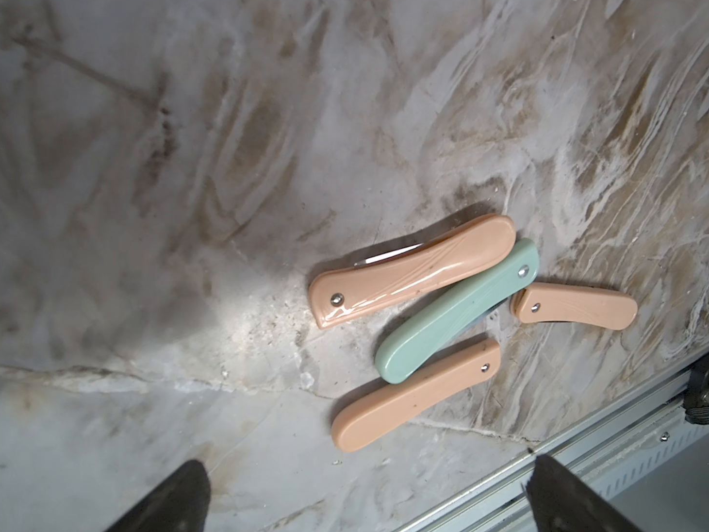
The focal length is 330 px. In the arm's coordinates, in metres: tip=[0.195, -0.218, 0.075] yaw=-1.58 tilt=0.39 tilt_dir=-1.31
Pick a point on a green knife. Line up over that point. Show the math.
Green knife: pixel (479, 292)
Going straight down, the gripper lands at: (317, 356)
Gap right in the image ~ 0.079 m
Gap up in the image ~ 0.022 m
Image right, in the arm's axes = (cos(yaw), sin(yaw)) = (cos(-1.58), sin(-1.58)) = (-0.009, -1.000)
Image up, in the arm's axes = (-sin(yaw), cos(yaw)) = (1.000, -0.009)
Move = gap right * image right + gap up * image up = 0.079 * (-0.009, -1.000) + 0.022 * (1.000, -0.009) = (0.021, -0.079) m
New position = tip + move = (0.195, -0.218) + (0.021, -0.079) = (0.216, -0.297) m
Length of the move = sqrt(0.021**2 + (-0.079)**2) = 0.082 m
Lined up before the move (within 0.02 m)? 0.082 >= 0.02, so no
